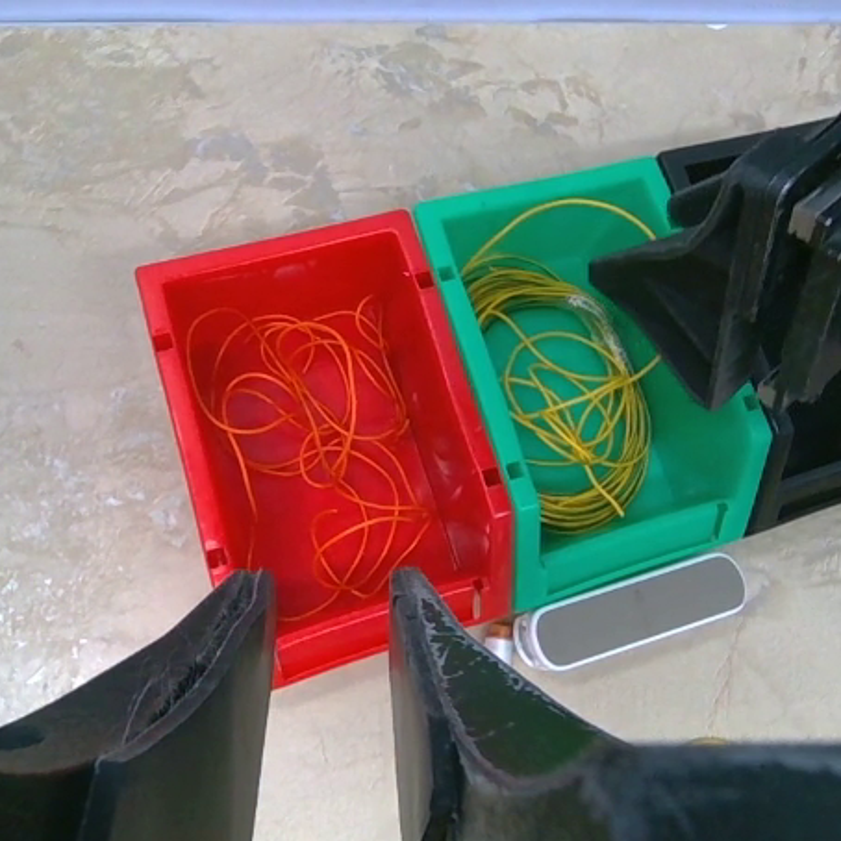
| end effector tip to the green bin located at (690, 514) distance (inches) | 10.4 |
